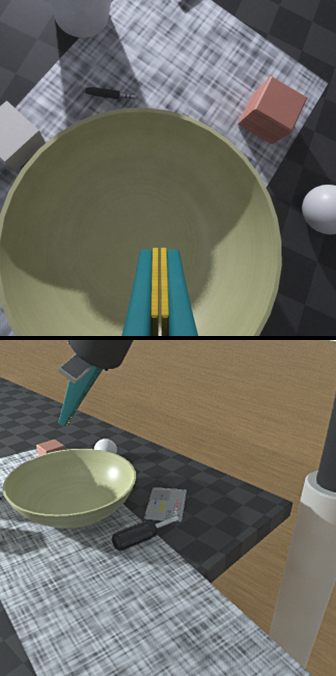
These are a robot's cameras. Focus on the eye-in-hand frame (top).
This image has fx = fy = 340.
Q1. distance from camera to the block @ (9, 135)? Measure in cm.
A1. 23.7 cm

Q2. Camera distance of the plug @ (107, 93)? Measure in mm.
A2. 284 mm

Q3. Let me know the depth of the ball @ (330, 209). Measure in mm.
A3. 266 mm

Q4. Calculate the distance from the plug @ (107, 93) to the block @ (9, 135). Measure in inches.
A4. 3.4 in

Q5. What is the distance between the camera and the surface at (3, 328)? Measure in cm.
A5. 23.8 cm

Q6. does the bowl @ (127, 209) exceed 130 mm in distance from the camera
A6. yes

